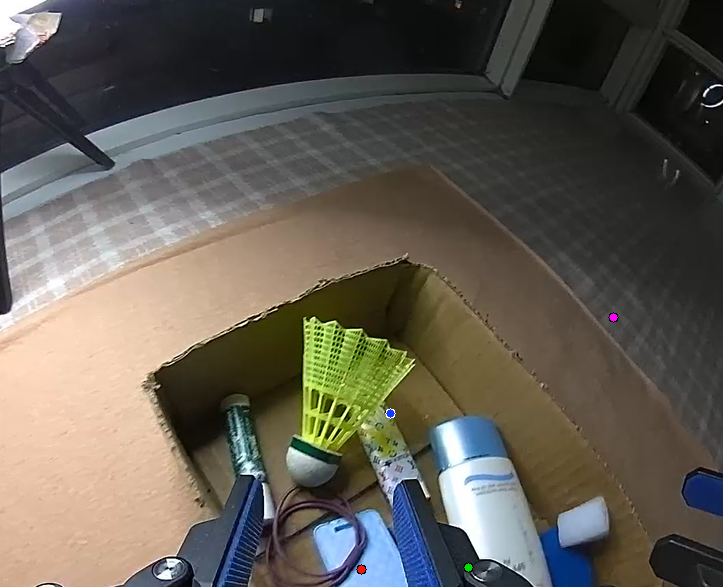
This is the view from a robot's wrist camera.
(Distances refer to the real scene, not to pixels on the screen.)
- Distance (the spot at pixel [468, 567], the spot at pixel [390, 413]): 7.3 inches.
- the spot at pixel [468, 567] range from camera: 2.7 inches.
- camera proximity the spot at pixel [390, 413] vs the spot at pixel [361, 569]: The spot at pixel [361, 569].
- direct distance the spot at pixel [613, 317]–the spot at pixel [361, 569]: 14.2 inches.
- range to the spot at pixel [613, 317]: 15.7 inches.
